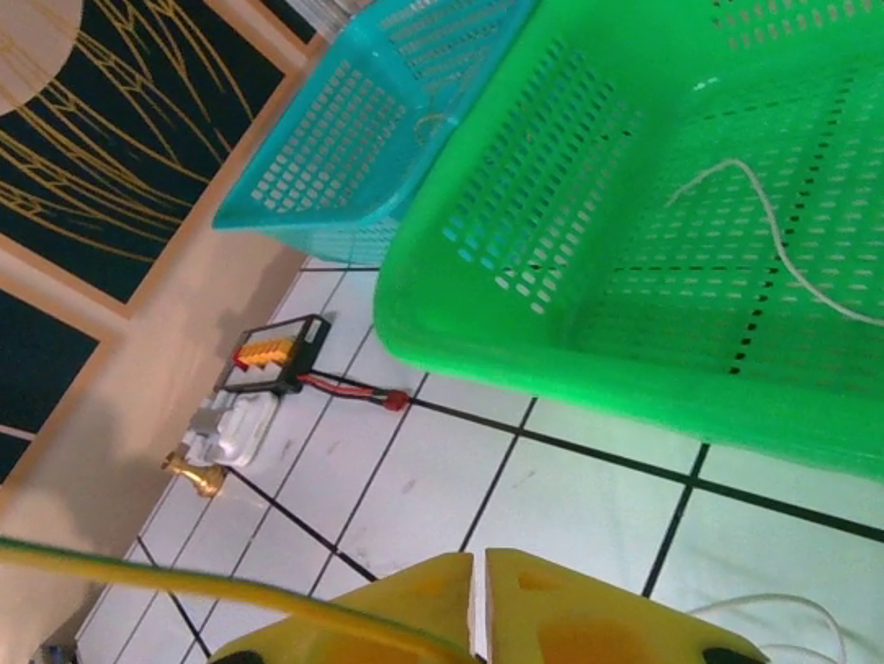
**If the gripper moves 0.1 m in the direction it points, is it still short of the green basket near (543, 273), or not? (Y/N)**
Y

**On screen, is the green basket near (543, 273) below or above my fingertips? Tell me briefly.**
In the image, the green basket near (543, 273) is above the fingertips.

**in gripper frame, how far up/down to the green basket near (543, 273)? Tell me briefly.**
Shift 0.043 m down.

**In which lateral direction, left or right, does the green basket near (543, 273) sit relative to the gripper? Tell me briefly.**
For the green basket near (543, 273), it's right.

